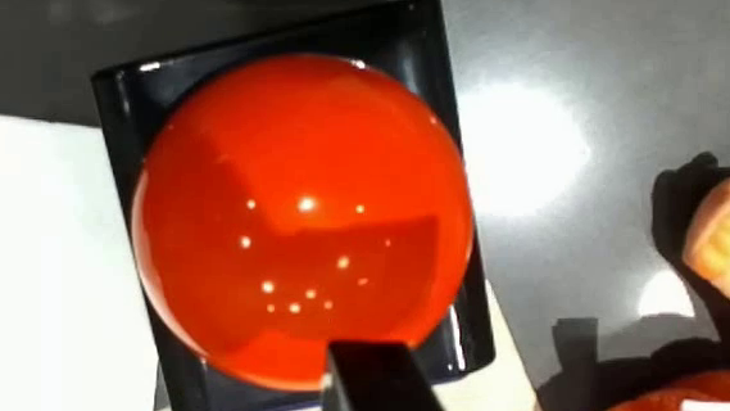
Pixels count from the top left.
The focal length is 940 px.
Q1. Can you tell how far the surface at (237, 66) is from the camera?
A: 36.4 centimetres
B: 25.2 centimetres
A1. B: 25.2 centimetres

Q2. Checking: how far is the surface at (90, 28) from my camera right now?
A: 16.9 centimetres
B: 61.2 centimetres
C: 32.1 centimetres
A2. C: 32.1 centimetres

Q3. Is it more than 30 centimetres from the camera to the surface at (411, 335)?
A: Yes
B: No
A3. B: No

Q4. I need the actual distance from the surface at (163, 80) to the surface at (90, 248), not the on-screen one.
A: 14.5 centimetres
B: 10.1 centimetres
C: 20.9 centimetres
D: 7.0 centimetres
A4. B: 10.1 centimetres

Q5. If I'm looking through this camera, how far away is the surface at (163, 80)?
A: 25.4 centimetres
B: 17.9 centimetres
C: 36.1 centimetres
A5. A: 25.4 centimetres

